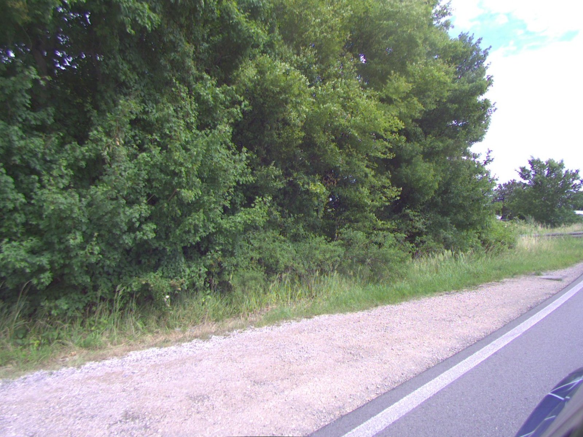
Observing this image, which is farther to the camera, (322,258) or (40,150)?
(322,258)

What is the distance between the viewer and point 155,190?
581 cm

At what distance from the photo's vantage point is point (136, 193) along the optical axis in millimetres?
5841

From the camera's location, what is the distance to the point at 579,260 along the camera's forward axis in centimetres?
1336

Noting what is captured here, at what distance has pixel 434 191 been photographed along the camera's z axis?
43.8ft

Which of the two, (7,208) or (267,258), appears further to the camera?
(267,258)

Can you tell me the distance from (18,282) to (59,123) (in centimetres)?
278

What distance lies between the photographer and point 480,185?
12323mm

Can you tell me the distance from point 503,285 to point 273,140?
247 inches

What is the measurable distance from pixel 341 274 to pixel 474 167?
7.32 meters

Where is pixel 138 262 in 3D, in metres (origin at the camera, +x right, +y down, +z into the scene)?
(-2.79, 0.77, 6.41)

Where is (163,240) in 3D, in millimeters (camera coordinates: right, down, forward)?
(-2233, 369, 6175)

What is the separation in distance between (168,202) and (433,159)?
10128 millimetres

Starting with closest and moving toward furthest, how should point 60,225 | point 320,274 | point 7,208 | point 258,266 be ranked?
1. point 60,225
2. point 7,208
3. point 258,266
4. point 320,274

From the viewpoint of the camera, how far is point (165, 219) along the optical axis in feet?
19.2

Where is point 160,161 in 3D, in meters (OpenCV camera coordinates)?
(-2.04, -0.84, 5.47)

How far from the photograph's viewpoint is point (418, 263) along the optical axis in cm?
1082

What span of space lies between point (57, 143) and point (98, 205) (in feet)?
6.17

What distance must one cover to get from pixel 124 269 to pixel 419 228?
10.3 metres

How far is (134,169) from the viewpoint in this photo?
5858 millimetres

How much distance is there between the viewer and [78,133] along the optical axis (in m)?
6.24

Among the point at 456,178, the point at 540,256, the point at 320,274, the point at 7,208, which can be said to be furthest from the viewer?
the point at 540,256

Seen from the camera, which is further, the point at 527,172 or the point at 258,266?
the point at 527,172
